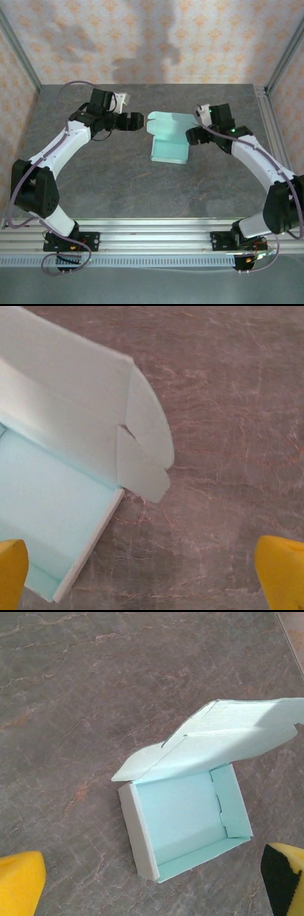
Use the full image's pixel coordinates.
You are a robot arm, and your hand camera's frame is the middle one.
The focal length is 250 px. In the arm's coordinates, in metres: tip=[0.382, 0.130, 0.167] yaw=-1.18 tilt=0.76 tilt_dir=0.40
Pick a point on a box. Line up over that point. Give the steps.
Box: at (29, 489)
Spot straight below the gripper: (141, 540)
Error right in the image ≈ -0.113 m
Error up in the image ≈ 0.049 m
Image right, in the arm's axes = (cos(yaw), sin(yaw)) = (cos(-1.18), sin(-1.18)) = (0.381, -0.925)
Image up, in the arm's axes = (-sin(yaw), cos(yaw)) = (0.925, 0.381)
Move = error right × image right + error up × image up = -0.113 × (0.381, -0.925) + 0.049 × (0.925, 0.381) = (0.002, 0.123) m
Goal = tip + move = (0.382, 0.130) + (0.002, 0.123) = (0.384, 0.253) m
Distance to move = √(0.002² + 0.123²) = 0.123 m
Lined up before moving (within 0.02 m)? 0.123 ≥ 0.02, so no
